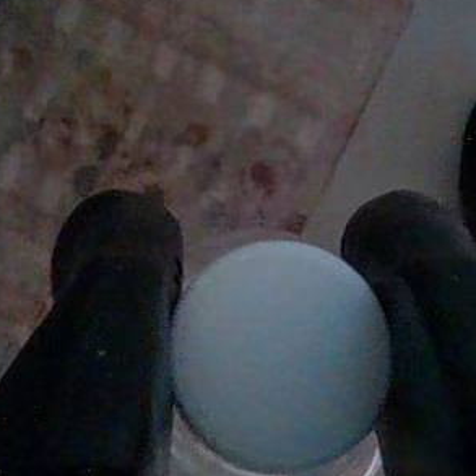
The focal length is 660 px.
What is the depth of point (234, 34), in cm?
62.0
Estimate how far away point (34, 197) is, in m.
0.691
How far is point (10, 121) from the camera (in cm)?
67.7
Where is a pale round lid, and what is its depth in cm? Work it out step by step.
Position in the image: (278, 330)
Endpoints: (281, 241), (281, 471)
Size in the image = 471 - 241 = 230 px
True size: about 2.7 cm
Depth = focal length * true size / size in the image = 660 * 2.7 / 230 = 7.7 cm
